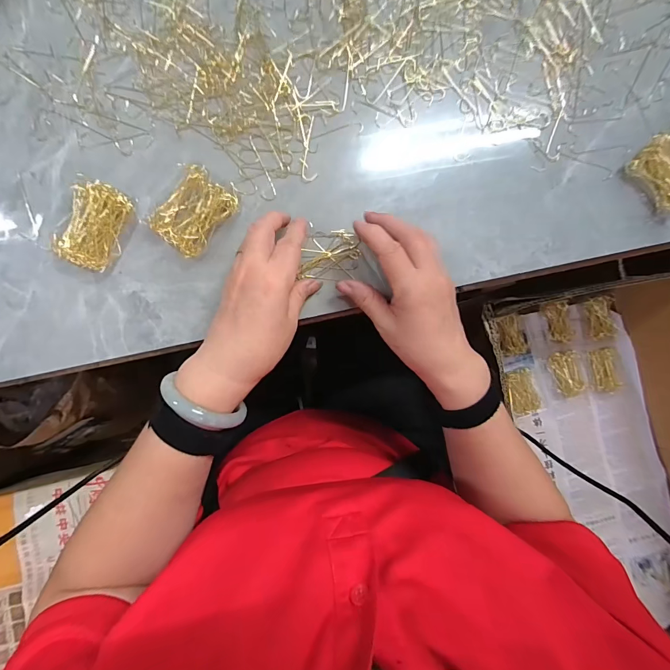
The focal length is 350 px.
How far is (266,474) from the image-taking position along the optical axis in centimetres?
35.4

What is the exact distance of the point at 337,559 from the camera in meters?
0.22

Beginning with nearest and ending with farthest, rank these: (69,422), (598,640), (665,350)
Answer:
(598,640) < (665,350) < (69,422)

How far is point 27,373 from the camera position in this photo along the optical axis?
0.31 metres

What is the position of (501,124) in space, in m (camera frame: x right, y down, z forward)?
(0.165, -0.208, 0.351)

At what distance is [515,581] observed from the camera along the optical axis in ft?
0.72

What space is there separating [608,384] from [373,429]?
1.416 feet

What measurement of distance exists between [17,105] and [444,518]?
1.641 ft

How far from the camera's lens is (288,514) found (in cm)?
24.3

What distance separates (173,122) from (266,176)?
97mm

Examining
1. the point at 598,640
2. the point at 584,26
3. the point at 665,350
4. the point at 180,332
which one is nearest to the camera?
the point at 598,640

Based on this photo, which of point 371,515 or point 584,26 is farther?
point 584,26

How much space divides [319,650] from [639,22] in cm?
61.8

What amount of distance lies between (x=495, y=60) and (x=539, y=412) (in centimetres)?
49.3

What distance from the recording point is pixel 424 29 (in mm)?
350

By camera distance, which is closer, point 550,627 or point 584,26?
point 550,627

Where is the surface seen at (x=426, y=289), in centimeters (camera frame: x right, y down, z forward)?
(7.1, -3.5, 27.5)

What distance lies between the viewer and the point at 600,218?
0.36 meters

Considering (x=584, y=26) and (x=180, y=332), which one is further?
(x=584, y=26)

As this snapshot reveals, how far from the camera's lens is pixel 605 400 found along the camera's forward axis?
1.947 ft

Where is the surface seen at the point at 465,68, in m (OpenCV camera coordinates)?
(0.130, -0.264, 0.352)

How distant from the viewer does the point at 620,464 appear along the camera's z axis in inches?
23.89

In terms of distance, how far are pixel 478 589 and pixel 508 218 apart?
310 mm
